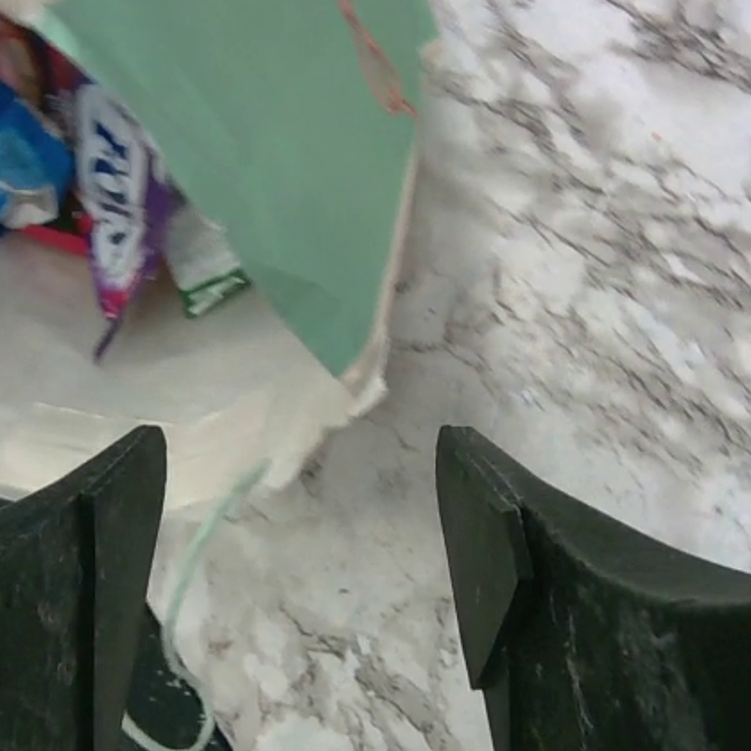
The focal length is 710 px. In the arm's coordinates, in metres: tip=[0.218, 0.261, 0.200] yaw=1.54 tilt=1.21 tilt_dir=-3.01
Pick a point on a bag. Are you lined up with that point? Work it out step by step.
Bag: pixel (199, 17)
Spot straight below the gripper: (474, 500)
Gap right in the image ≈ -0.021 m
Gap up in the image ≈ 0.105 m
Image right, in the arm's axes = (cos(yaw), sin(yaw)) = (cos(1.54), sin(1.54)) = (0.031, 1.000)
Image up, in the arm's axes = (-sin(yaw), cos(yaw)) = (-1.000, 0.031)
Move = gap right · image right + gap up · image up = -0.021 · (0.031, 1.000) + 0.105 · (-1.000, 0.031) = (-0.106, -0.018) m
Target = tip + move = (0.218, 0.261) + (-0.106, -0.018) = (0.112, 0.243) m
Distance to move = √((-0.106)² + (-0.018)²) = 0.108 m
Lined up (within 0.02 m)? 0.108 ≥ 0.02, so no
